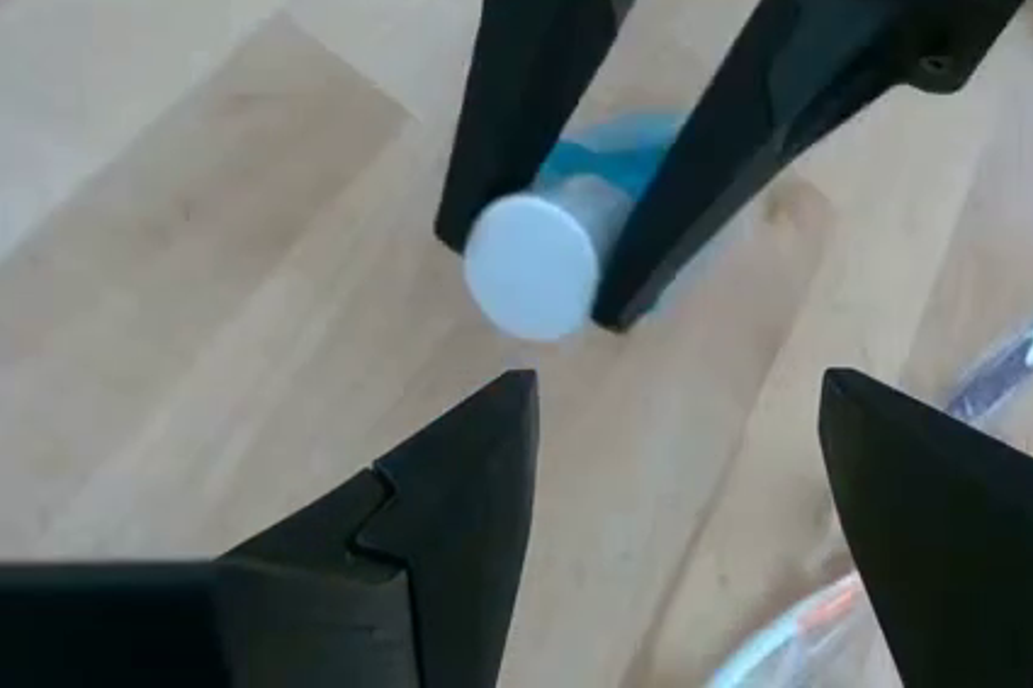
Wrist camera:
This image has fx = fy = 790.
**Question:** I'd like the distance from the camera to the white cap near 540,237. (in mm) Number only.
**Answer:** 113

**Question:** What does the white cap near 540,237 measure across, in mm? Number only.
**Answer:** 20

